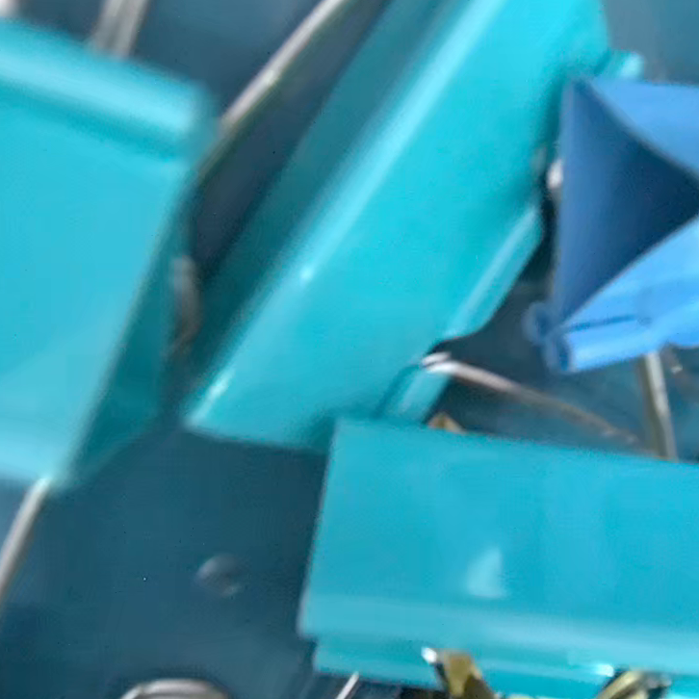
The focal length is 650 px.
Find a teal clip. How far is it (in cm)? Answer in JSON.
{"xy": [386, 245], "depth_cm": 6.5}
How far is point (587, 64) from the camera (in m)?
0.07
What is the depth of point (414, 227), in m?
0.07
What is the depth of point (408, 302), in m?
0.07
